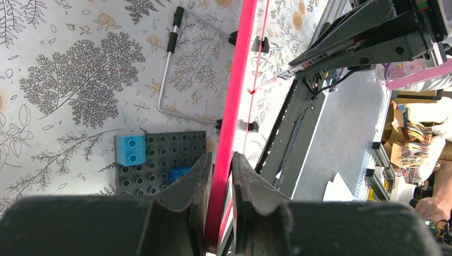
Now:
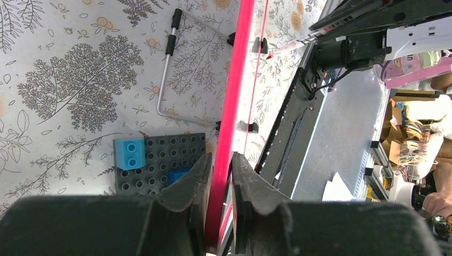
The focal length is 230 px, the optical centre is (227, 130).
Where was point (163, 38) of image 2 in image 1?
[165, 36]
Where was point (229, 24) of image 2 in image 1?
[231, 22]
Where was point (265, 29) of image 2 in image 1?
[266, 28]
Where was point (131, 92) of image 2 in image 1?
[133, 88]
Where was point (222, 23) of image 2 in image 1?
[224, 22]
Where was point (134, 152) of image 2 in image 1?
[135, 148]
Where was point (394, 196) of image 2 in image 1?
[396, 198]
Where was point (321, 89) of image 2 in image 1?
[324, 90]
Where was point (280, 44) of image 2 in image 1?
[281, 43]
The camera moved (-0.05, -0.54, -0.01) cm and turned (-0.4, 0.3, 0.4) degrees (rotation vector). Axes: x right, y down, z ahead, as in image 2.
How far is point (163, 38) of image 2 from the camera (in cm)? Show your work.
In image 1: (165, 36)
Lens distortion: small
Without the rotation = (165, 36) rotated by (0.4, -0.3, -0.4) degrees = (163, 34)
Shift in y = 34 - 38 = -4 px, too small to triangulate
Depth by eye ~ 30.6 cm
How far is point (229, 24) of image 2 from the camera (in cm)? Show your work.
In image 1: (231, 22)
Lens distortion: small
Without the rotation = (231, 22) rotated by (0.4, -0.3, -0.4) degrees = (229, 20)
Shift in y = 20 - 24 = -4 px, too small to triangulate
Depth by eye ~ 38.2 cm
